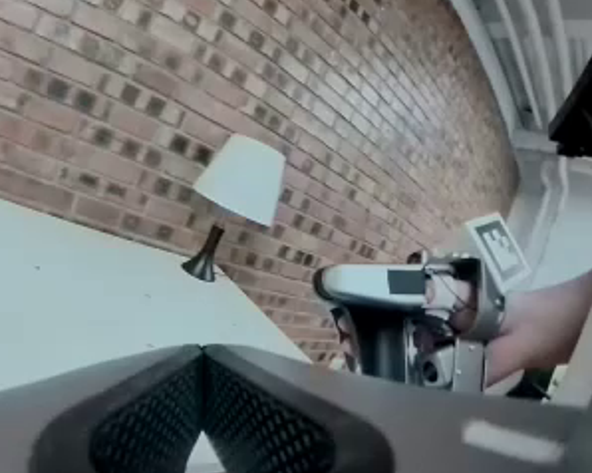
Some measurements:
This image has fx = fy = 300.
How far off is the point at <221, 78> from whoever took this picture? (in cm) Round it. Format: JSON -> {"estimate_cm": 71}
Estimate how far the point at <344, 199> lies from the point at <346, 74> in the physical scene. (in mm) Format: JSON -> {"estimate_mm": 401}
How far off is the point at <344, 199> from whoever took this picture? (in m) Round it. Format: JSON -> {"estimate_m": 1.03}
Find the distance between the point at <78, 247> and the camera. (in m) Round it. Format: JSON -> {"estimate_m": 0.47}
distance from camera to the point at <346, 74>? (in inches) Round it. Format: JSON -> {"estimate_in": 36}
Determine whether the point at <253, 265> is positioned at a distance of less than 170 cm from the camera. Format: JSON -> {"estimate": true}
